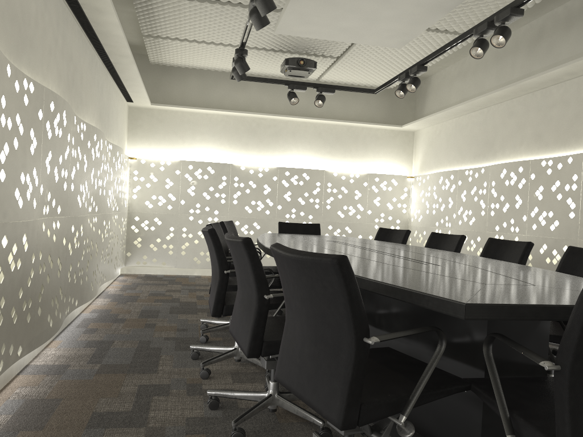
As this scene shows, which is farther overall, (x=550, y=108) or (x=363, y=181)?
(x=363, y=181)

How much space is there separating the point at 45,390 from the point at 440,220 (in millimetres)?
4669

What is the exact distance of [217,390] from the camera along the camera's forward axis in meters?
2.14

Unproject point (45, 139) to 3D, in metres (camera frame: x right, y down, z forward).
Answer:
(-1.23, -0.39, 2.53)

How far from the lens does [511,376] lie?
1591 millimetres

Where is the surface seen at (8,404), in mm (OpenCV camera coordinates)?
(-1170, 770, 2090)

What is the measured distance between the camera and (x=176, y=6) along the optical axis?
13.6 ft

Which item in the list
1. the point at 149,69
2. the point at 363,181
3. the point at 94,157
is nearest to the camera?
the point at 94,157

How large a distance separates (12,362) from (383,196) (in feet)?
16.6

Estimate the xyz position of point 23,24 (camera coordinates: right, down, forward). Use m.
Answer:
(-1.22, -0.89, 2.30)

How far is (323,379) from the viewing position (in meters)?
1.37

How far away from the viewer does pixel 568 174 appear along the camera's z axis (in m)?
3.91

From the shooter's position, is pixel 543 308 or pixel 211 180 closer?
pixel 543 308

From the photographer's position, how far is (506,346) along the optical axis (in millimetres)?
1585

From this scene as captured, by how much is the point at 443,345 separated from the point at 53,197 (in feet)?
7.44

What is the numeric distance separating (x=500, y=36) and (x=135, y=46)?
431 centimetres

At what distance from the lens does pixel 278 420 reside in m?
2.07

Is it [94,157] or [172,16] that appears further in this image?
[172,16]

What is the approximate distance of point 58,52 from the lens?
2.92 metres

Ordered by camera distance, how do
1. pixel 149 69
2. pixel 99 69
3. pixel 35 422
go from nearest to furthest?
pixel 35 422 → pixel 99 69 → pixel 149 69

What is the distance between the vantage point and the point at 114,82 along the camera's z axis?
4904mm

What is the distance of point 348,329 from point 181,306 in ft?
10.6

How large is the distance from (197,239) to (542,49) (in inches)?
163
